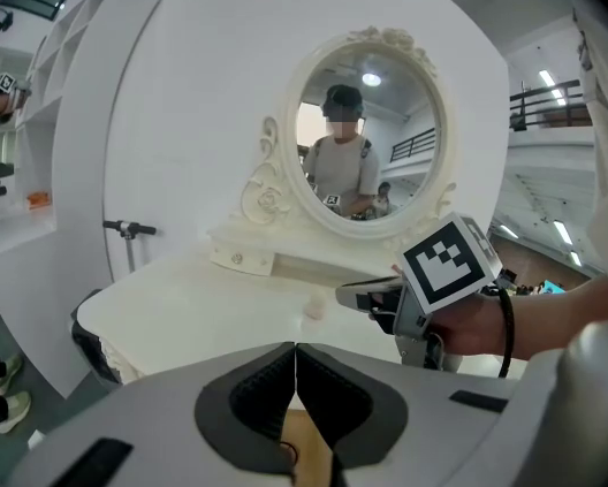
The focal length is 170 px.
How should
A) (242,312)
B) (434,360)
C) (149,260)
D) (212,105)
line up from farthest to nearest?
(149,260) → (212,105) → (242,312) → (434,360)

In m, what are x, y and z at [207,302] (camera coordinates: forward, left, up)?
(0.298, 0.186, -0.113)

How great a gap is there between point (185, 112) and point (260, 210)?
1.440 ft

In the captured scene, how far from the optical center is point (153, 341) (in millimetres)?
179

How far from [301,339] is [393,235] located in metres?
0.42

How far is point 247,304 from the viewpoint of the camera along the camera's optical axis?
0.33 meters

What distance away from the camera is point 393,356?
28.2 cm

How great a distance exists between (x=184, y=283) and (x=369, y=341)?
1.339 ft

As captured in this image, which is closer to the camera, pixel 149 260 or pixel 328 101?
pixel 328 101

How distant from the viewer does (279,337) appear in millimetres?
269

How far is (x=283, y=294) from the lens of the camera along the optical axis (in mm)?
398

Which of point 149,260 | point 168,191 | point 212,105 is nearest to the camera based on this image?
point 212,105

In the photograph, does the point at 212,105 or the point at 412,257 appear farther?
the point at 212,105

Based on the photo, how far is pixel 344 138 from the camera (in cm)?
47.8

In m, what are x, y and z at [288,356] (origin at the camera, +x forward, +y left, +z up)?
(0.088, 0.008, -0.065)

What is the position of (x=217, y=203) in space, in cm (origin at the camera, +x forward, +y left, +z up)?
(52.3, 28.0, 13.5)

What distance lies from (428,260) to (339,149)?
45.7 cm

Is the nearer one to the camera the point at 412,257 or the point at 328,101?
the point at 412,257

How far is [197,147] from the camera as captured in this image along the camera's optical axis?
475 mm

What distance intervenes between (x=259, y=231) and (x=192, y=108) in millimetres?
480

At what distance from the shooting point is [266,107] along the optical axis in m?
0.44

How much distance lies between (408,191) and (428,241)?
47.7 centimetres

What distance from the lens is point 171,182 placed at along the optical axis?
0.50m
